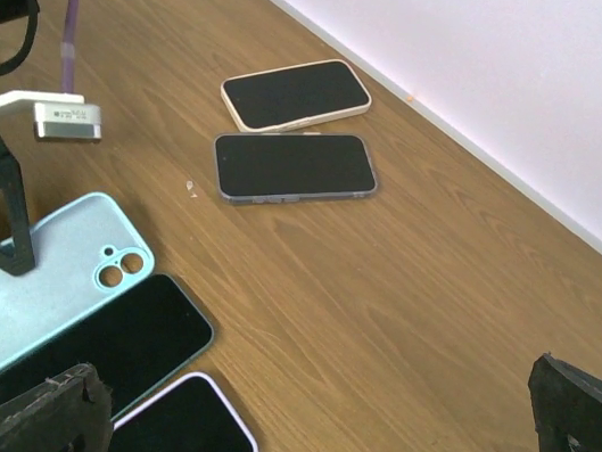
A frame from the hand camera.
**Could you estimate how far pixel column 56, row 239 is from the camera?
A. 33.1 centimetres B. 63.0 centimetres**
A. 33.1 centimetres

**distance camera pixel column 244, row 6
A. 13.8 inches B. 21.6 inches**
B. 21.6 inches

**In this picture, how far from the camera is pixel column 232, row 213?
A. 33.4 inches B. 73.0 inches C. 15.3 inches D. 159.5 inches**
C. 15.3 inches

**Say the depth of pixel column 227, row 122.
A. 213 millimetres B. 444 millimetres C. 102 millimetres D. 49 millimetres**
B. 444 millimetres

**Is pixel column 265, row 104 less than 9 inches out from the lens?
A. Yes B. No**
B. No

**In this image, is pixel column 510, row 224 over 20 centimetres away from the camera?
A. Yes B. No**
A. Yes

